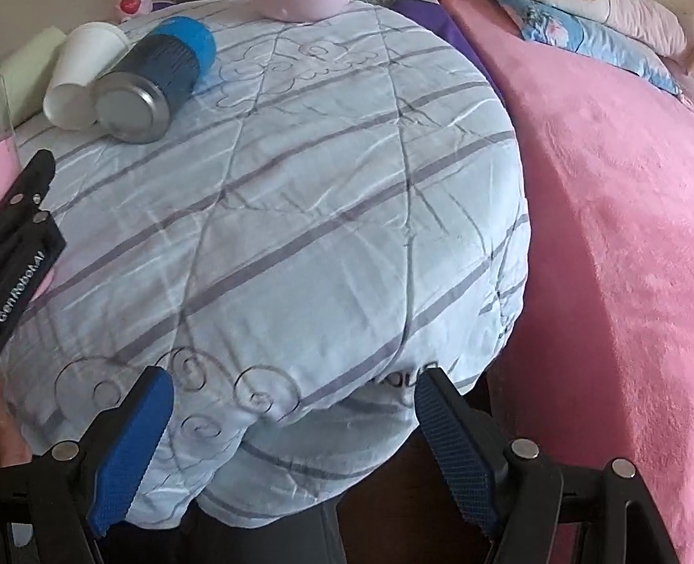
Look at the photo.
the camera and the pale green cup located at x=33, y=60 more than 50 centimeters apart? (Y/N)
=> N
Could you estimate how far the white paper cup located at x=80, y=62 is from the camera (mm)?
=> 222
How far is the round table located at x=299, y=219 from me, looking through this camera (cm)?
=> 20.1
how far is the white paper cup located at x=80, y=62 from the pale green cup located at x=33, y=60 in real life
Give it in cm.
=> 9.1
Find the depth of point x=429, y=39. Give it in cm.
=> 36.0
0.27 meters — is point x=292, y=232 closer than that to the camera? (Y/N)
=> Y
